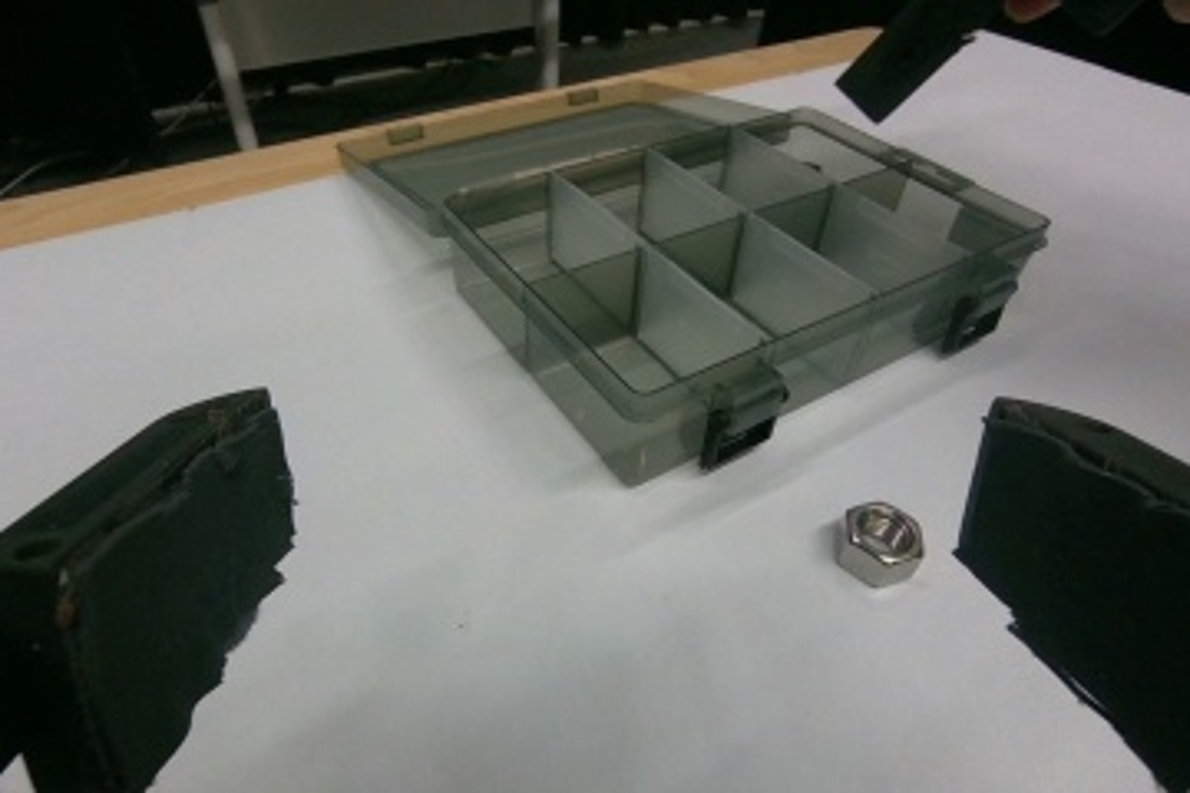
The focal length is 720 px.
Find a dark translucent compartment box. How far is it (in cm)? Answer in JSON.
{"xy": [718, 256], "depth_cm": 27.7}
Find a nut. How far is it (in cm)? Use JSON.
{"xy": [877, 536], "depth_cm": 20.0}
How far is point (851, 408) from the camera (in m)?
0.254
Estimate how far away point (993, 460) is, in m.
0.081
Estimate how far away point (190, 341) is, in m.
0.276
